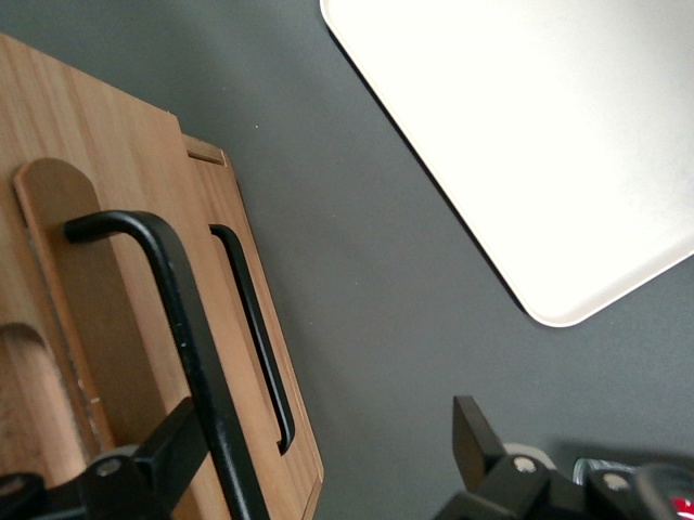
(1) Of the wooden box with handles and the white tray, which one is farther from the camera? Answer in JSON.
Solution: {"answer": "white tray"}
